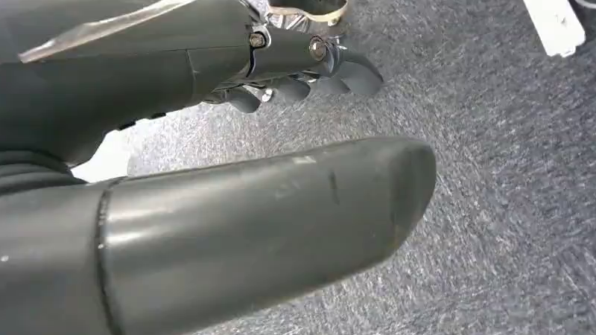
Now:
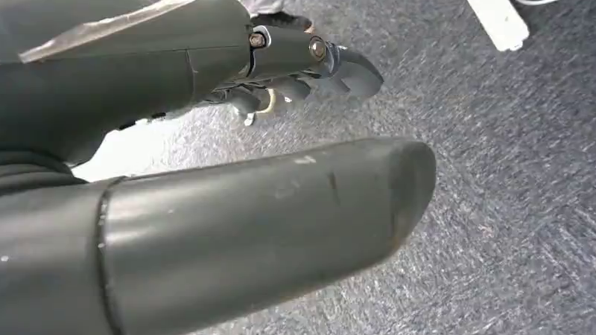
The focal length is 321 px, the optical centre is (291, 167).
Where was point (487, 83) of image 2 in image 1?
[528, 88]
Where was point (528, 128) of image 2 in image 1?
[567, 142]
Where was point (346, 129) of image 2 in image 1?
[368, 119]
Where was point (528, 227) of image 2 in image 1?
[551, 246]
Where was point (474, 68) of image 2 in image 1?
[517, 71]
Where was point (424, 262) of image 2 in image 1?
[433, 266]
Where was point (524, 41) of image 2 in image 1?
[577, 47]
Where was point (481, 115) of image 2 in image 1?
[517, 122]
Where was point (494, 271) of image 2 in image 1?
[506, 286]
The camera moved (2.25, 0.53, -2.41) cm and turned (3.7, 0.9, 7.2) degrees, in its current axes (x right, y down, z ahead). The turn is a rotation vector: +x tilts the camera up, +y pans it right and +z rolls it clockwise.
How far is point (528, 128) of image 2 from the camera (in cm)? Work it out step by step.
Match in image 1: (567, 142)
Lens distortion: small
Corrected for the turn = (567, 142) rotated by (-3.7, -0.9, -7.2) degrees = (553, 130)
Disparity in x = 553 - 528 = 25 px
Pixels from centre = 553 - 291 = 262 px
Depth = (focal length * move right - pixels from centre * move ahead) / disparity = (321 * 2.25 - 262 * (-2.41)) / 25 = (722.25 - (-631.42)) / 25 = 1353.67 / 25 = 54.1 cm
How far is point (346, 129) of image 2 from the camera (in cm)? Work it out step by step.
Match in image 1: (368, 119)
Lens distortion: small
Corrected for the turn = (368, 119) rotated by (-3.7, -0.9, -7.2) degrees = (357, 131)
Disparity in x = 357 - 346 = 11 px
Pixels from centre = 357 - 291 = 66 px
Depth = (focal length * move right - pixels from centre * move ahead) / disparity = (321 * 2.25 - 66 * (-2.41)) / 11 = (722.25 - (-159.06)) / 11 = 881.31 / 11 = 80.1 cm
